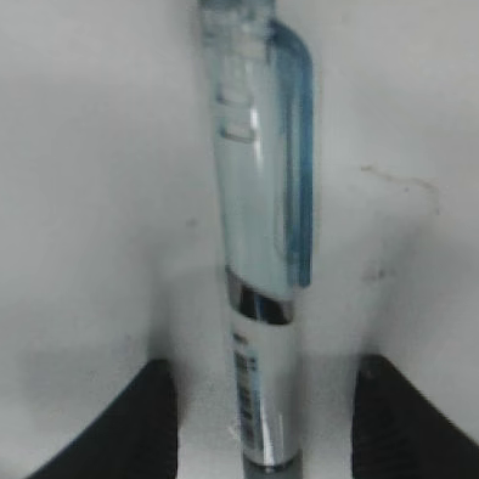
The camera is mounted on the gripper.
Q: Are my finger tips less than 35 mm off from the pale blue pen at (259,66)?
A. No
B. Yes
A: A
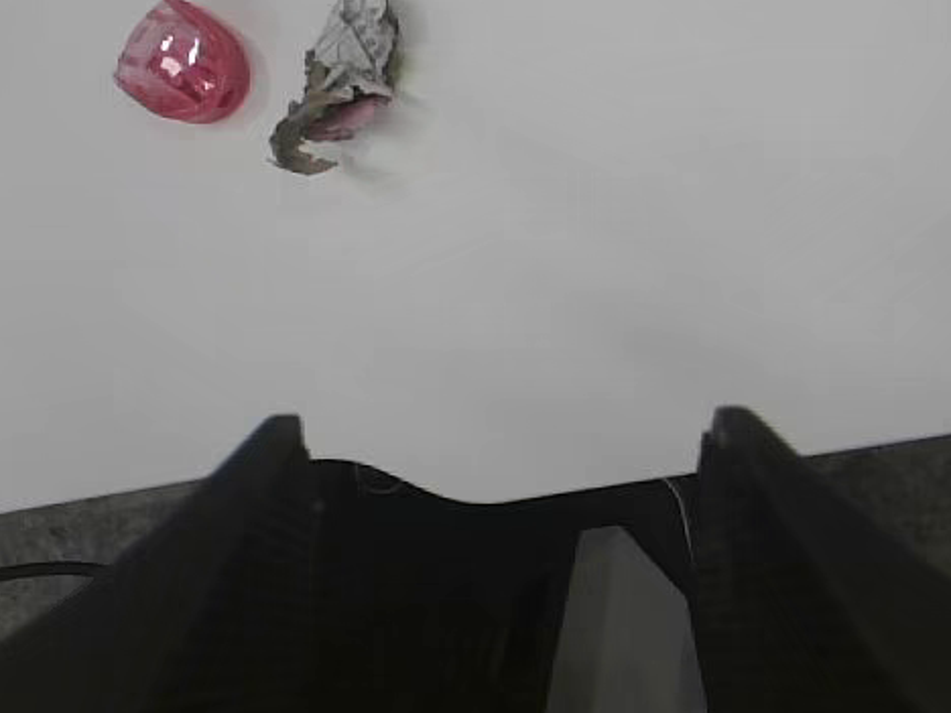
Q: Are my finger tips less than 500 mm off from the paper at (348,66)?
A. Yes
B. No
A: A
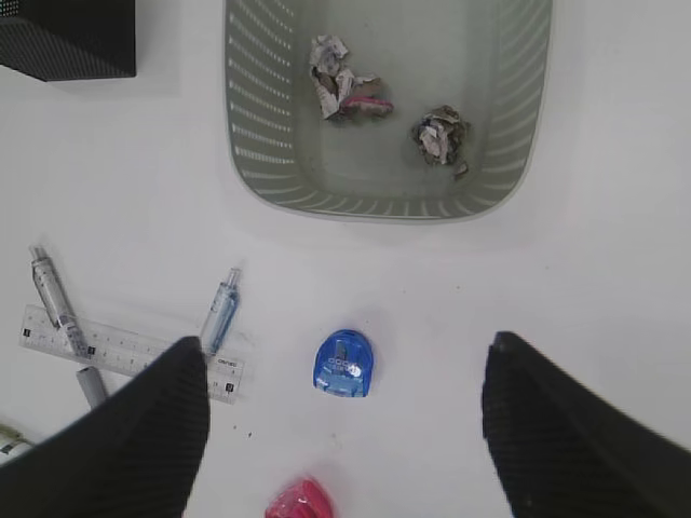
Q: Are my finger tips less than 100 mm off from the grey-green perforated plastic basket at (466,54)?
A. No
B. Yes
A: A
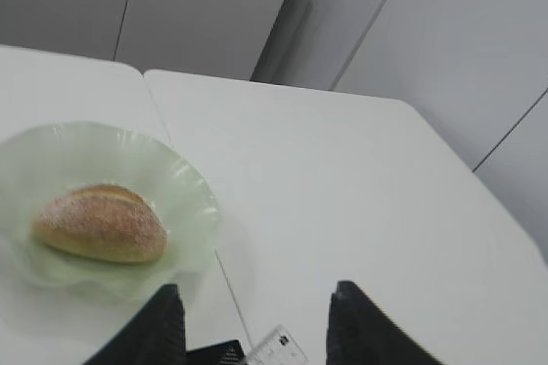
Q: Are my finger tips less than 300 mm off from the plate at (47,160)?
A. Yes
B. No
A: B
